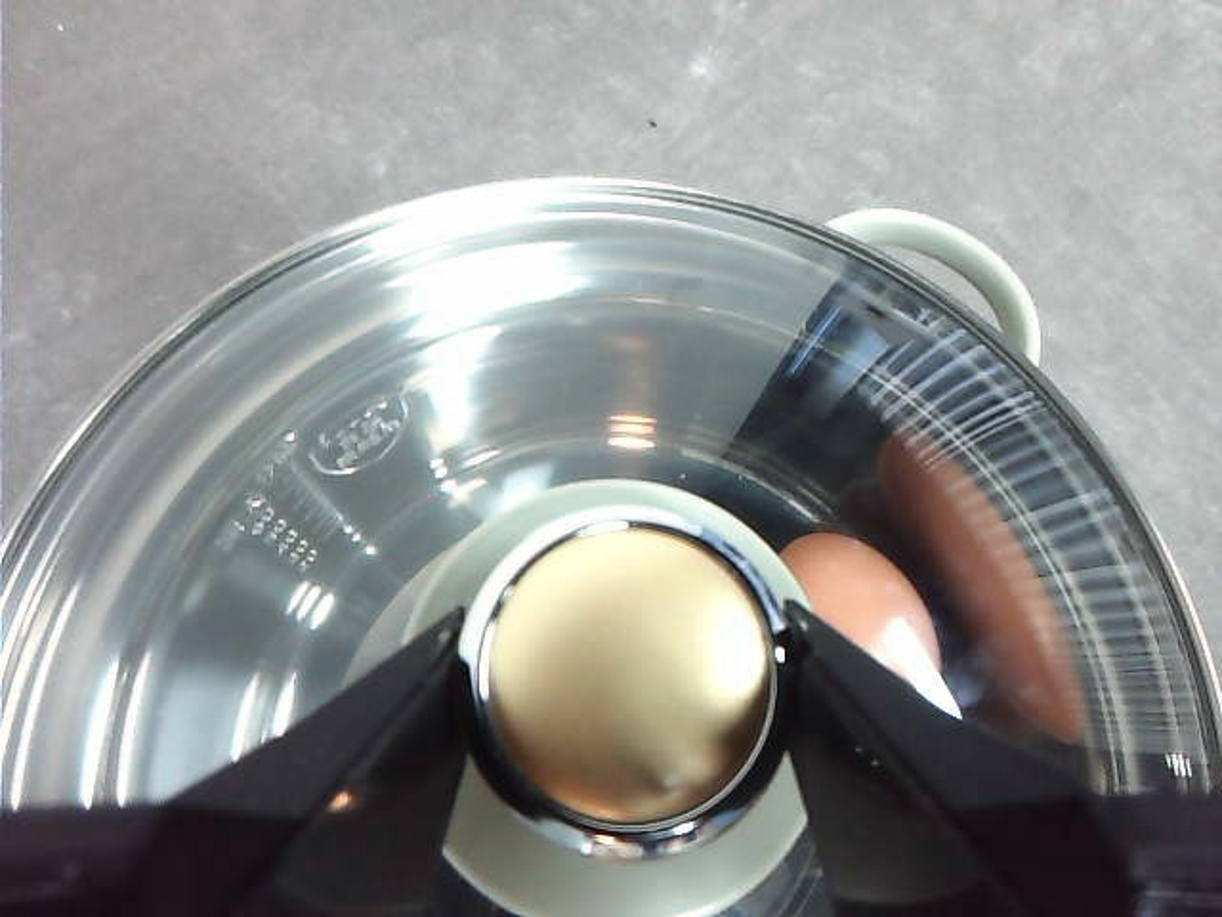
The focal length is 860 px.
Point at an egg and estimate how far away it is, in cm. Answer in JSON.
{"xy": [863, 597], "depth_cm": 24.1}
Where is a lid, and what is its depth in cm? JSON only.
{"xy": [380, 438], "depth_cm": 21.8}
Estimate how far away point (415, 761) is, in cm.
9.7
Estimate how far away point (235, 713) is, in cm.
20.9
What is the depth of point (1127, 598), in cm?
18.9
